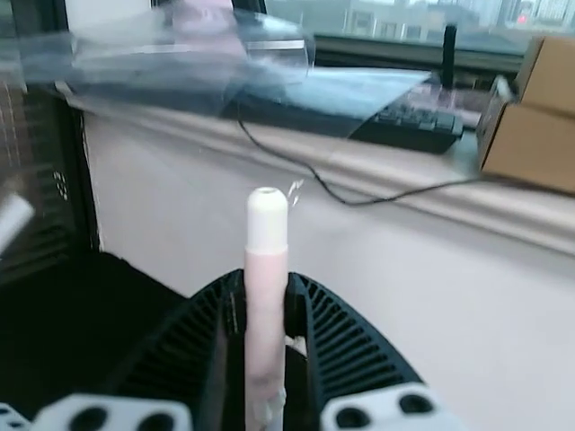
Q: I want to know how far the pale pen near (267, 233) is from the camera. Report lengths in millimetres.
A: approximately 123 mm
Q: Which is more close to camera, the spot at (499, 285) or the spot at (495, 401)?
A: the spot at (499, 285)
Q: Compute the depth of the spot at (431, 294) in camera coordinates. Report lengths in millimetres.
A: approximately 359 mm
Q: The spot at (207, 241) vs the spot at (90, 404): is the first one farther from the camera? Yes or no?
A: yes
Q: If I'm looking through this camera, how far away is the spot at (349, 317), in millimetres?
A: approximately 109 mm
Q: Let me check the distance from the pale pen near (267, 233) to the spot at (499, 285). Report lengths in millimetres.
A: approximately 266 mm
